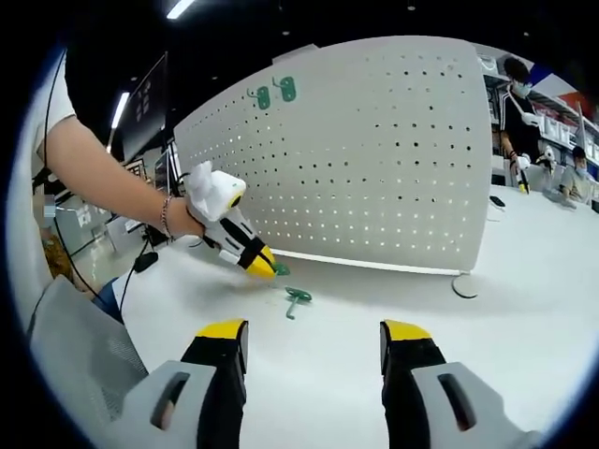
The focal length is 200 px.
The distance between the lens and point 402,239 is 0.287m.
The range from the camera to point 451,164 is 0.206m.
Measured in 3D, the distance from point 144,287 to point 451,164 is 0.661m.
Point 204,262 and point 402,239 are 0.437m apart.
